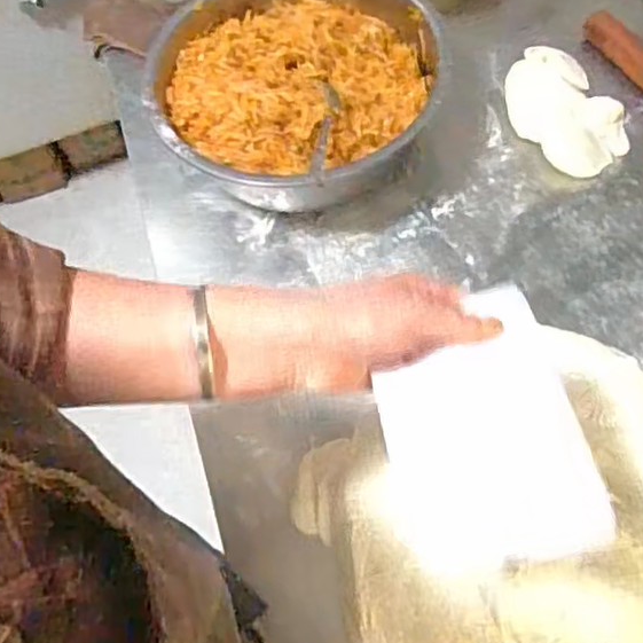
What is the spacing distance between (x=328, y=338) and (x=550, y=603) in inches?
9.42

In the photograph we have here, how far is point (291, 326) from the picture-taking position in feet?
1.221

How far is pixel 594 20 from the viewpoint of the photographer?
778 millimetres

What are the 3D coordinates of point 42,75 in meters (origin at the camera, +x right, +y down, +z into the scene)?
(-0.567, -0.501, 1.422)

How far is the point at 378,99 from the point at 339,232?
14.7cm

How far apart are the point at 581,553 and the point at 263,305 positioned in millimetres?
268

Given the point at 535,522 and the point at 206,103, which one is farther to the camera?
the point at 206,103

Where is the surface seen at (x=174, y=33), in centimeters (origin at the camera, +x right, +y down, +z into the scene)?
(-16.3, -31.9, 77.0)

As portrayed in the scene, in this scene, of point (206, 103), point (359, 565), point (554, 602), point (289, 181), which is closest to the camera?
point (554, 602)

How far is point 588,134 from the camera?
2.355 feet

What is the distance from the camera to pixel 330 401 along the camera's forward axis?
63.7 centimetres

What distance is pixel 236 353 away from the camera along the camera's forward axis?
14.71 inches

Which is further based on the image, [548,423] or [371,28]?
[371,28]

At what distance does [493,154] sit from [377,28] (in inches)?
7.30

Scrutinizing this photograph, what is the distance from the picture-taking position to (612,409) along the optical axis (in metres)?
0.548

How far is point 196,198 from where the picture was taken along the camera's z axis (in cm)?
74.9

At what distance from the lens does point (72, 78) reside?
1.432 meters

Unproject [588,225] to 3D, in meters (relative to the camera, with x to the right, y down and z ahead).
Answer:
(0.256, -0.093, 0.684)

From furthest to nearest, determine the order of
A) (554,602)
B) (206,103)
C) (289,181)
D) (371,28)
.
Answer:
(371,28) > (206,103) > (289,181) > (554,602)

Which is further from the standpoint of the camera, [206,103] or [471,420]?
[206,103]

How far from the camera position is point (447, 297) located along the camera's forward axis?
39.7 centimetres

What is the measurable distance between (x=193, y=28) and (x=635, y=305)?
21.27 inches

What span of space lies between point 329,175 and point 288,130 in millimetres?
85
